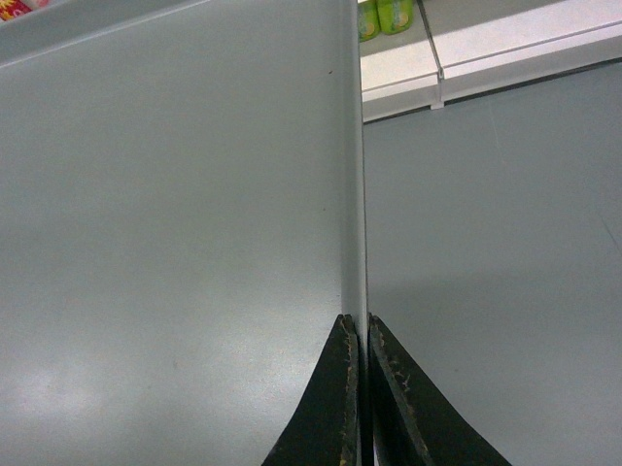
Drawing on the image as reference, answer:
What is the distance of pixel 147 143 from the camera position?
6.21 inches

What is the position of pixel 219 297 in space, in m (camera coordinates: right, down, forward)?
(-0.031, 0.018, 0.120)

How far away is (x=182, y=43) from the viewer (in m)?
0.18

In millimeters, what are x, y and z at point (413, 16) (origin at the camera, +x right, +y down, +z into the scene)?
(289, -691, 1201)

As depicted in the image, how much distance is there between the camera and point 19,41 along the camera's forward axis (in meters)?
0.21

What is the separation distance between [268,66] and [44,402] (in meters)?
0.14

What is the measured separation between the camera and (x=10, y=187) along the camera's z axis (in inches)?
6.93

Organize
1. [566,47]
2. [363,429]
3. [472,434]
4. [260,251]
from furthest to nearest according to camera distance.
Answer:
[566,47] > [260,251] > [363,429] > [472,434]

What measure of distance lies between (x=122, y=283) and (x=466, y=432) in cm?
11.6

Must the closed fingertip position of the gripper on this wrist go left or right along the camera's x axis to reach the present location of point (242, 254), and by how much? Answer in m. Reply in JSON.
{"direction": "left", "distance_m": 0.033}

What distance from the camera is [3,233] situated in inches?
6.52

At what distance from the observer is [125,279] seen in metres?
0.13

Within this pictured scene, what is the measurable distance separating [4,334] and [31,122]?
4.21 inches

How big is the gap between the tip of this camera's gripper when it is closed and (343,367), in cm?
2.5

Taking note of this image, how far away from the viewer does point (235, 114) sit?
0.15 meters

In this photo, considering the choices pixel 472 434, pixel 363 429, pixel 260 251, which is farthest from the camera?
pixel 260 251

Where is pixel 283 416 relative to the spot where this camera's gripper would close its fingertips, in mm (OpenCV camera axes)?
(-18, 24, 1)

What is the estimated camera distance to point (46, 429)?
0.398 ft

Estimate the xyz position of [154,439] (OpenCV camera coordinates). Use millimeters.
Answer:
(-46, 56, 109)

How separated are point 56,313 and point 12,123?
11.9cm

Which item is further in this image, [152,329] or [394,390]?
[152,329]

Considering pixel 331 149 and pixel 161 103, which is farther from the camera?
pixel 161 103

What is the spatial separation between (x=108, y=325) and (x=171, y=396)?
0.04 meters

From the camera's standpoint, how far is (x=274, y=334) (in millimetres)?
110

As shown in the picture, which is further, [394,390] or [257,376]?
[257,376]

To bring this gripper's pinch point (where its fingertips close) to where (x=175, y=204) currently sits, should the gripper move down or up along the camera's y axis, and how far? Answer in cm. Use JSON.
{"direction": "up", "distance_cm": 3.6}

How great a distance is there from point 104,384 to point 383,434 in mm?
90
